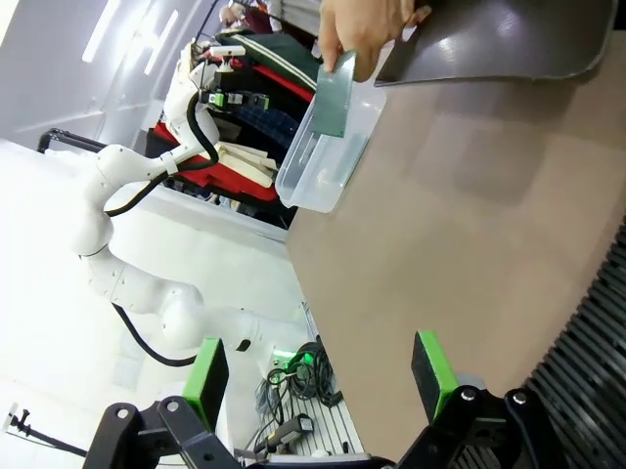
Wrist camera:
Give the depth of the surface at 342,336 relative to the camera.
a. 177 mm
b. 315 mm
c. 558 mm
c
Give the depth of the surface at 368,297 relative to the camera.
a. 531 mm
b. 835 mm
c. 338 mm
a
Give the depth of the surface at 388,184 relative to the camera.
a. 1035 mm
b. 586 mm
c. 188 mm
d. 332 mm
b
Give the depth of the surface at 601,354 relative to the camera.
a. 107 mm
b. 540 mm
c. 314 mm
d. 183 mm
d
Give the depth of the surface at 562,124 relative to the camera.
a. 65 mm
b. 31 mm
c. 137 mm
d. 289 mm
d
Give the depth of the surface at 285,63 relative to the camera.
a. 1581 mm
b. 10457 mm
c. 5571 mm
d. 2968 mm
a
